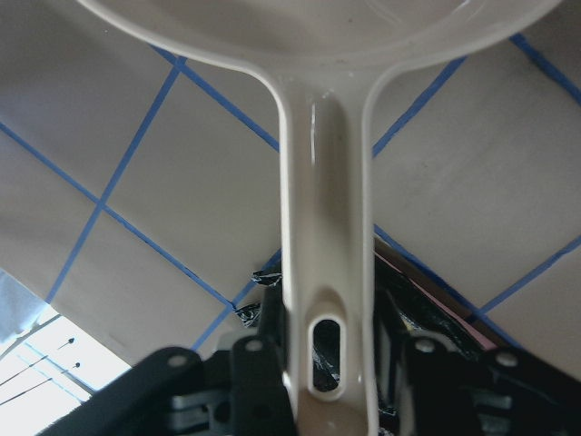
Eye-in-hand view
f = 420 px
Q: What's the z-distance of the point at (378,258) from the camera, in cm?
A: Around 49.3 centimeters.
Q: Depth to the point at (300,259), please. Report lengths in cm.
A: Looks like 14.5 centimeters.
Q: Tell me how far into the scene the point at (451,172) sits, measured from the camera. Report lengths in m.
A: Roughly 0.457 meters.
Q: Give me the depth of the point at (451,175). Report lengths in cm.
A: 45.8 centimeters, roughly.
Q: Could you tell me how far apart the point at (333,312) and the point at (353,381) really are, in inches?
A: approx 1.0 inches
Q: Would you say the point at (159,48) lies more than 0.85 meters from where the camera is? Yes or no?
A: No
